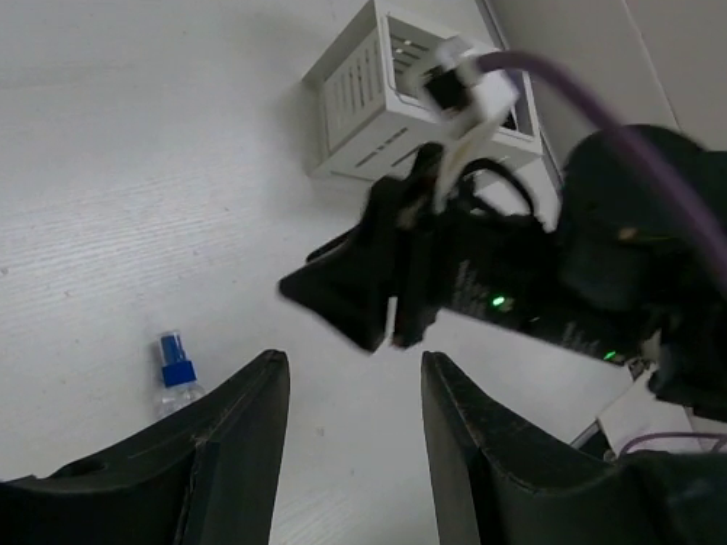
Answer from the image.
1. Depth reading at the spot at <13, 200>? [millimeters] Return JSON.
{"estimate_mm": 401}
2. In this picture, how far from the camera is the spot at <369, 452>? [millimeters] Return JSON.
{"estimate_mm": 503}
3. Tell me the distance between the spot at <0, 354> and the spot at <187, 147>. [millimeters] Return JSON.
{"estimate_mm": 216}
